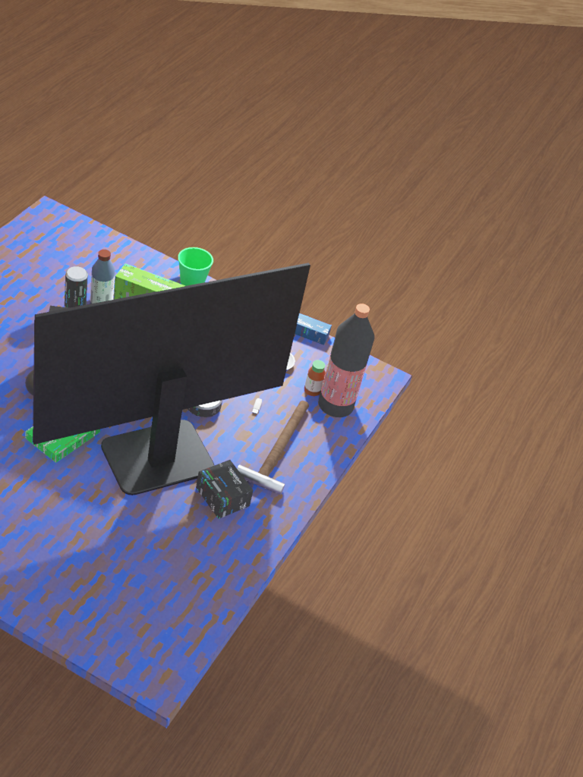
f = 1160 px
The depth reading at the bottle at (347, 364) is 2.7 metres.
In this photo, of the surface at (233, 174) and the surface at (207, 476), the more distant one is the surface at (233, 174).
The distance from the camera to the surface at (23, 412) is 2.6 metres.
